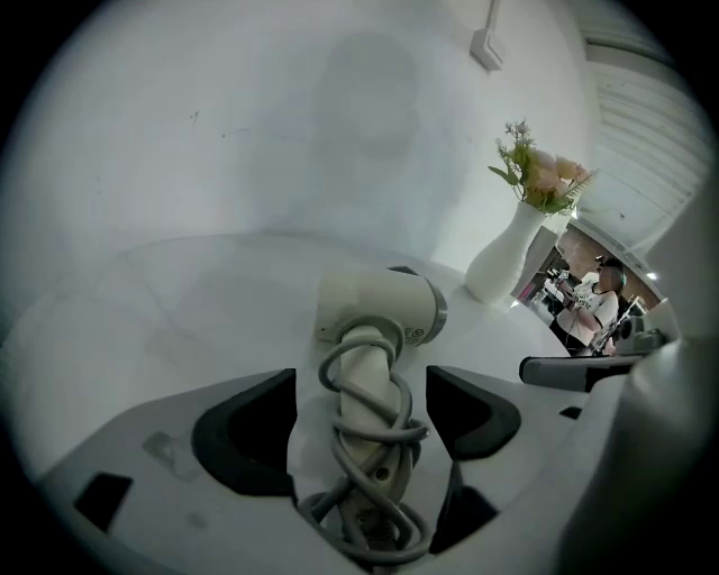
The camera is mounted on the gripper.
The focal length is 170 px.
In this image, the depth of point (482,167) is roughly 36.2 centimeters.
The real-world distance between the hair dryer near (375,309) and point (358,321) is approximately 1.5 centimeters.
The photo places the hair dryer near (375,309) at a depth of 12.1 centimeters.
Point (404,288) appears at a camera distance of 13.2 centimeters.
Between point (333,191) and point (327,282), the nearer to the camera turns out to be point (327,282).
